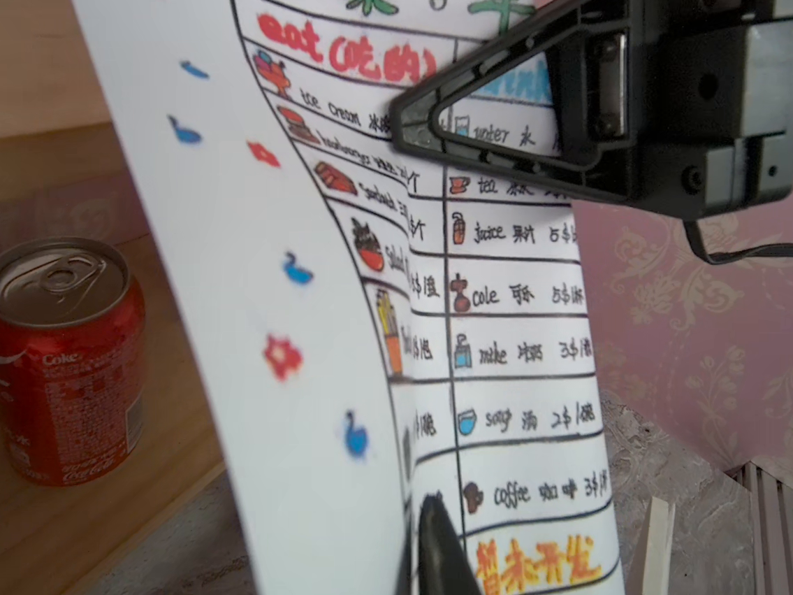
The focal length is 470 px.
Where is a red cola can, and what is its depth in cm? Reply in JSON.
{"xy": [59, 296], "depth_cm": 19.9}
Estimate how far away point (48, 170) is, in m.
0.115
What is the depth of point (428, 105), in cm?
15.0
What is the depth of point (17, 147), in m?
0.107
